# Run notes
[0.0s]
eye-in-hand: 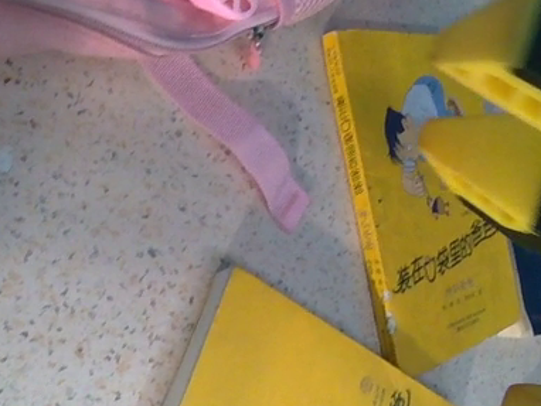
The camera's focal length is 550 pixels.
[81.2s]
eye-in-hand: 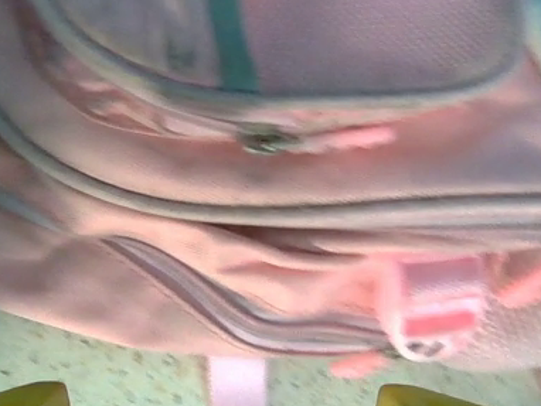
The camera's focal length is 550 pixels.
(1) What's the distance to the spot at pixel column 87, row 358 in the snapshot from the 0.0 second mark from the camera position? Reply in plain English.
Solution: I'd say 21.1 cm.
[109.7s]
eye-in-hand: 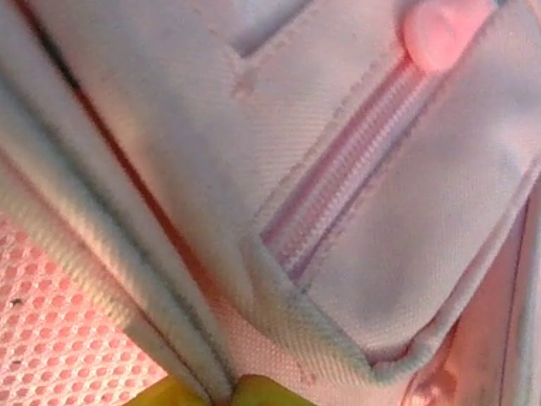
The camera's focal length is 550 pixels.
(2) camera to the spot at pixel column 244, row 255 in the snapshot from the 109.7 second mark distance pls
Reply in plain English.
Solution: It's roughly 9.5 cm from the lens.
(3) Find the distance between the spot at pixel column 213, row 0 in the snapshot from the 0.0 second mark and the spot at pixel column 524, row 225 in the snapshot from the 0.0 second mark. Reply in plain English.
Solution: Around 16.2 cm, point to point.
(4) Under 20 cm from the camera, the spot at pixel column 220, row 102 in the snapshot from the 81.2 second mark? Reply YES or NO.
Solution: YES
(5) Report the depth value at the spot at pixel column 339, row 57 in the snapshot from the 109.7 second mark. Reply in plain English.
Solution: It's about 11.2 cm away.
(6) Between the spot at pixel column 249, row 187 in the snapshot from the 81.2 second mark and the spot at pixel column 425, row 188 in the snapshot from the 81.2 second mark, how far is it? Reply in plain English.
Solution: Best guess: 4.8 cm.
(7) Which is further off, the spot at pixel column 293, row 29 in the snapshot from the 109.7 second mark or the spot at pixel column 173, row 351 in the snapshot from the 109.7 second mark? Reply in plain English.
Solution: The spot at pixel column 293, row 29 in the snapshot from the 109.7 second mark is the farther one.
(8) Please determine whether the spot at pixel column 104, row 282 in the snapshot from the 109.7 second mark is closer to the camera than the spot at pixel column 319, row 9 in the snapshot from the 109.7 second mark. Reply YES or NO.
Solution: YES
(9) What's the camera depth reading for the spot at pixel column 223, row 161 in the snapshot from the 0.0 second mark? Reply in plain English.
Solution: Its depth is about 27.2 cm.
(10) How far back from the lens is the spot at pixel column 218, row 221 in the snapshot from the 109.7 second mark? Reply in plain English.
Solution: 9.2 cm or so.
